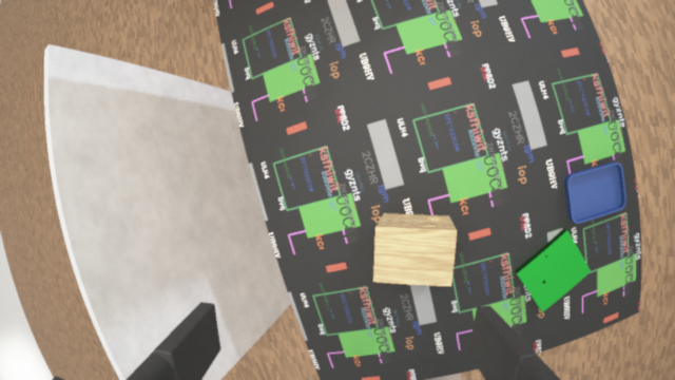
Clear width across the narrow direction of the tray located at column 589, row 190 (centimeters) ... 7 centimeters
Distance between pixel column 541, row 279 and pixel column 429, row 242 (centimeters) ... 21 centimeters
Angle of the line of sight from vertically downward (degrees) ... 16 degrees
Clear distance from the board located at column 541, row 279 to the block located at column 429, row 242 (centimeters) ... 11 centimeters
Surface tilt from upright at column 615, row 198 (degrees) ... 88 degrees
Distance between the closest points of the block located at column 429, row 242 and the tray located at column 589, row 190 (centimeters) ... 18 centimeters
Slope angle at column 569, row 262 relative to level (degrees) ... 0 degrees
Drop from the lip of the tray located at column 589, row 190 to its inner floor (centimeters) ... 1 centimeter
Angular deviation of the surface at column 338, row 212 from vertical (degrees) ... 90 degrees
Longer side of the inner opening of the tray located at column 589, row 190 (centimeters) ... 10 centimeters
